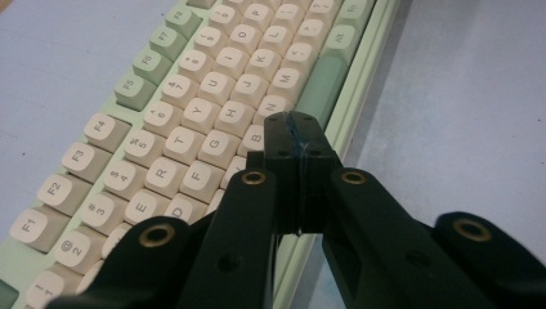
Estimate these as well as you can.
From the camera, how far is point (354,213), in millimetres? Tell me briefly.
Point (354,213) appears at a camera distance of 65 mm.
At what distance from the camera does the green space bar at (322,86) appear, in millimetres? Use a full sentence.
The green space bar at (322,86) has a depth from the camera of 145 mm.
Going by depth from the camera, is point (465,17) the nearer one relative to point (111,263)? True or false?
False.
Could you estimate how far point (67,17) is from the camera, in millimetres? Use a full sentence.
Seen from the camera, point (67,17) lies at a depth of 272 mm.
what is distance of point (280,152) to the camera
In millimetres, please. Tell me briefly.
By my estimate, point (280,152) is 89 mm from the camera.
